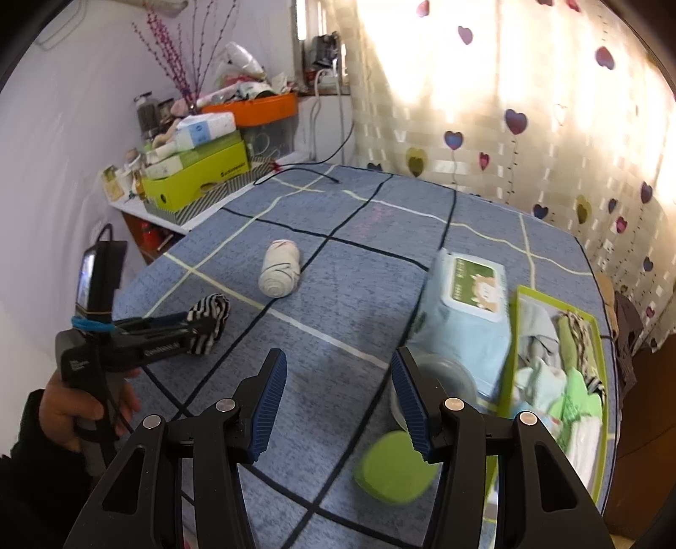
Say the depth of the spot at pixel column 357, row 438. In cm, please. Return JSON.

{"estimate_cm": 20.7}

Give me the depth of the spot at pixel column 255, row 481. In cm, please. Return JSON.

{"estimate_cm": 17.5}

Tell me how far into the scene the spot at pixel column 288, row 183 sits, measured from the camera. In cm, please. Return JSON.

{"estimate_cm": 56.8}

